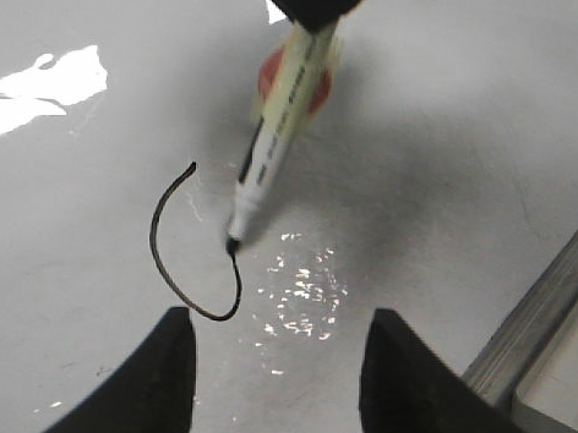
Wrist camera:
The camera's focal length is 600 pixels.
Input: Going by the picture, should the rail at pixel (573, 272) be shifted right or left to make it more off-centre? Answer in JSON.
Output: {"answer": "right"}
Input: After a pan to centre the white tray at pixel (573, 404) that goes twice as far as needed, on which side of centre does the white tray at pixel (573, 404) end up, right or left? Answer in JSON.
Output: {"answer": "left"}
